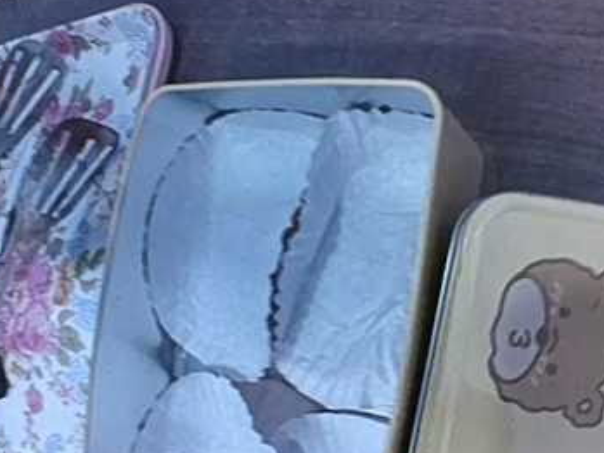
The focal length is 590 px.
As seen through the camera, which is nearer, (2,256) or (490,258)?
(490,258)

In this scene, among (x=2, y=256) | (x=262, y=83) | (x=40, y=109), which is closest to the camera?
(x=262, y=83)

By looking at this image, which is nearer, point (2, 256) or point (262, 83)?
point (262, 83)

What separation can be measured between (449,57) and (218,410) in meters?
0.158

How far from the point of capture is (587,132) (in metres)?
0.173

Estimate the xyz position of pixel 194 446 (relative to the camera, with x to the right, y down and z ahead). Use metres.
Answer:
(-0.045, 0.088, 0.225)

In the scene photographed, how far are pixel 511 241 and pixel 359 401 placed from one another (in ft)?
0.248

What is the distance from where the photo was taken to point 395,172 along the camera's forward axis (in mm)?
187

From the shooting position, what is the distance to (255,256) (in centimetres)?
22.3

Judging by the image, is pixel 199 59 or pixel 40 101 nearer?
pixel 199 59

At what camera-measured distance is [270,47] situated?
0.248 m

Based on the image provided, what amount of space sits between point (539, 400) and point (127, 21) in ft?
0.836

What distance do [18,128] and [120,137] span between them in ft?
0.316

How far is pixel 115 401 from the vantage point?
0.211 meters

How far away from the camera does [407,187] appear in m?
0.185

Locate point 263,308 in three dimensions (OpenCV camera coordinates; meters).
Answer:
(-0.014, 0.030, 0.217)

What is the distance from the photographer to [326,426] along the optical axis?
0.630 ft

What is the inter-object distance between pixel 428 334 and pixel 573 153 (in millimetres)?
80

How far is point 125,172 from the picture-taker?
206 mm

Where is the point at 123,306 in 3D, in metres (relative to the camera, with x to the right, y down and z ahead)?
(-0.067, 0.030, 0.213)

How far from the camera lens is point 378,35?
221 millimetres

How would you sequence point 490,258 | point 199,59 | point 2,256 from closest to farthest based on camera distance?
point 490,258, point 199,59, point 2,256

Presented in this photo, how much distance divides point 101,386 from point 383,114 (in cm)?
13.9
